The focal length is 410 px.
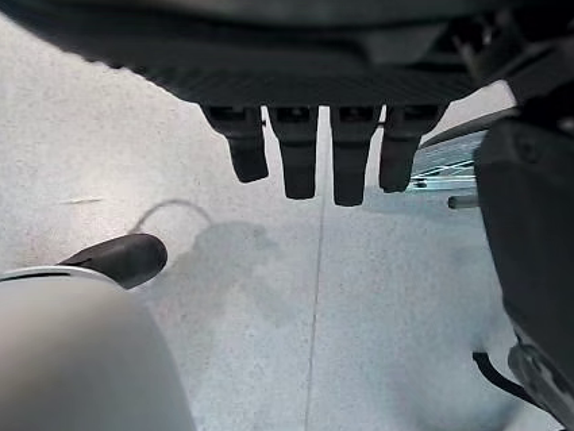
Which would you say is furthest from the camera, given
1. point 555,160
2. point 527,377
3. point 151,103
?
point 151,103

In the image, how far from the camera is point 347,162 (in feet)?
0.500

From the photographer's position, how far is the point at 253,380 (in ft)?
2.004

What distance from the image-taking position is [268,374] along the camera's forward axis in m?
0.614

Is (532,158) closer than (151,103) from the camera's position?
Yes

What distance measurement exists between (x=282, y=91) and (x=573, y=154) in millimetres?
50

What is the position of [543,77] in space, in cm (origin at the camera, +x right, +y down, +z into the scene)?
(3.8, -2.0, 5.7)

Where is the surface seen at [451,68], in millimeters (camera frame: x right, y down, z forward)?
(27, -24, 66)

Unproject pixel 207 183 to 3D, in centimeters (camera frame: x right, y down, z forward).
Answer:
(-11.0, -4.5, 59.7)

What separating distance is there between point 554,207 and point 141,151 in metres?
0.588

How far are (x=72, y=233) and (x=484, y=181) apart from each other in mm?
601

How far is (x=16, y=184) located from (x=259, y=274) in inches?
12.97

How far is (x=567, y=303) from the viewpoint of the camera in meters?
0.062

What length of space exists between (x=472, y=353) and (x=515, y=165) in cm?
69.5

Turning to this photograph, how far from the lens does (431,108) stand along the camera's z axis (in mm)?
105

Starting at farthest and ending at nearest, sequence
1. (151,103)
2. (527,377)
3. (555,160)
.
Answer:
(151,103) → (527,377) → (555,160)

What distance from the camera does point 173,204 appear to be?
0.591 m

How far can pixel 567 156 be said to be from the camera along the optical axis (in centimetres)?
5.3

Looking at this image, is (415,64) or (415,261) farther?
(415,261)

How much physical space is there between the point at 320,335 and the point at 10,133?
0.494 metres

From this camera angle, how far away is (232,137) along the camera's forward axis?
0.139m

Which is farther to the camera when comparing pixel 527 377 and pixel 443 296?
pixel 443 296

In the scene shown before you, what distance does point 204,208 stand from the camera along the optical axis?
595mm
